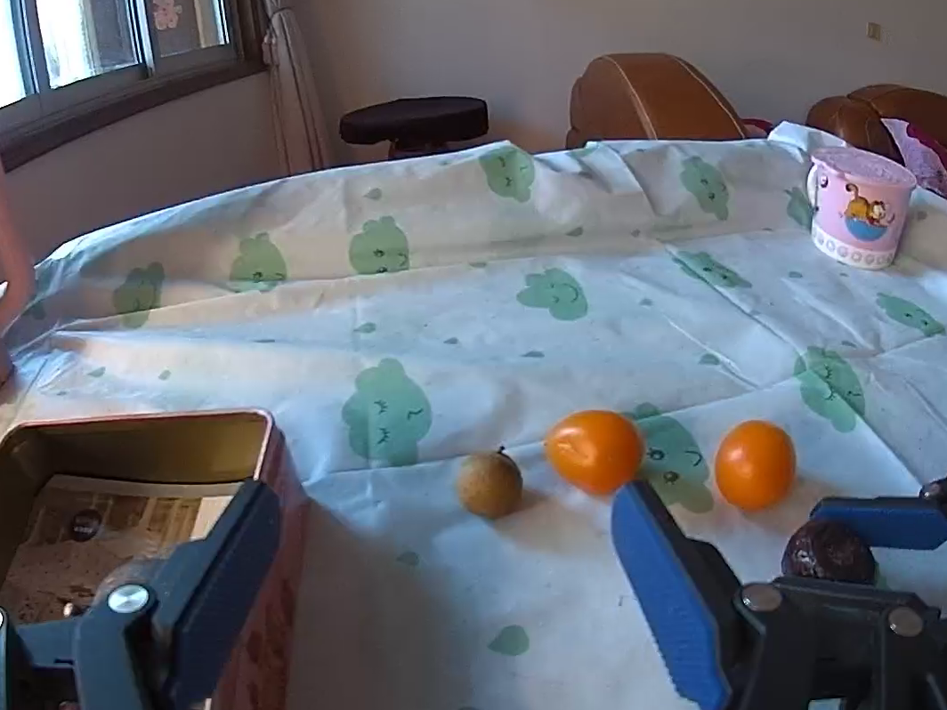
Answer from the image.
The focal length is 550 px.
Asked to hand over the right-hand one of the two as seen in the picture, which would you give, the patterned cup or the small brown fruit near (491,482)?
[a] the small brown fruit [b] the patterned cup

[b] the patterned cup

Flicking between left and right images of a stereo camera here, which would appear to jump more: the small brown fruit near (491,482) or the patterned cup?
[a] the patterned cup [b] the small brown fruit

[b] the small brown fruit

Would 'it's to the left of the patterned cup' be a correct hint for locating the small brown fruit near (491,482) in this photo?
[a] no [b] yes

[b] yes

